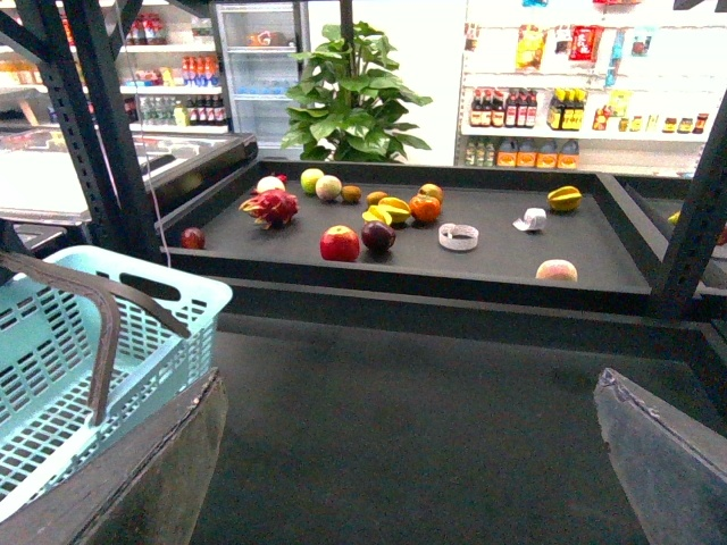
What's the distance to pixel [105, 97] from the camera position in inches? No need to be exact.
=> approximately 32 in
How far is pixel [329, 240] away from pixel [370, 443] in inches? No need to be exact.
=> approximately 21 in
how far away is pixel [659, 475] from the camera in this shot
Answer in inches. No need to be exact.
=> approximately 3 in
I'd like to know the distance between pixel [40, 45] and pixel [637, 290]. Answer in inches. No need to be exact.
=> approximately 44 in
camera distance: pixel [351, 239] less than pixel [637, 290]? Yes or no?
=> no
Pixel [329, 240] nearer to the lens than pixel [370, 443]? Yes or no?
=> no
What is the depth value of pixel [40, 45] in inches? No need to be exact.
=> approximately 29 in
